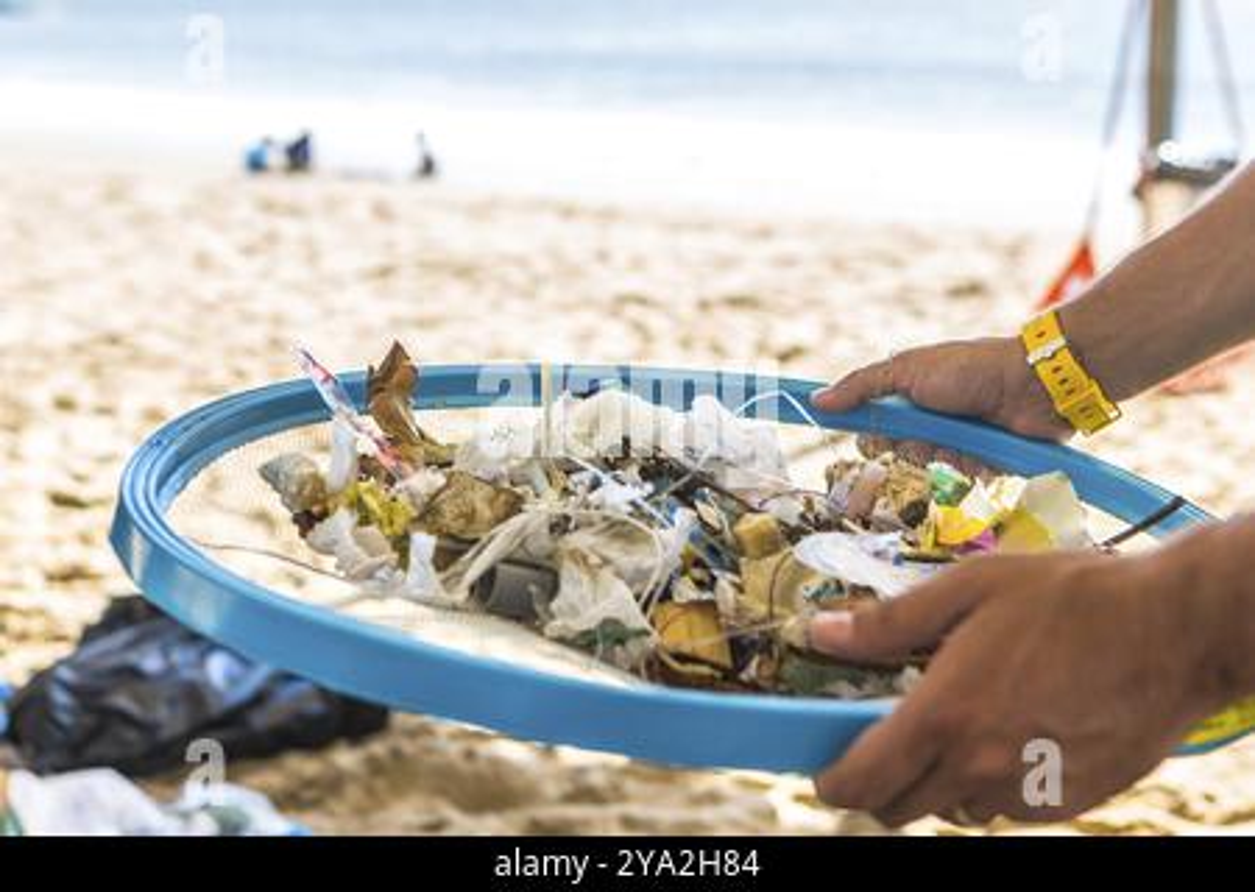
Say how far the white plastic fragment seen at (860,561) is from the blue sieve rim seen at (503,681). Answer in feet.
=> 0.8 ft.
How long is the white plastic fragment seen at (860,561) from one end to the other? Answer in feet.
=> 0.2 ft.
I'm curious how long the blue sieve rim seen at (503,681) is. Answer in feet.
=> 1.6 ft.
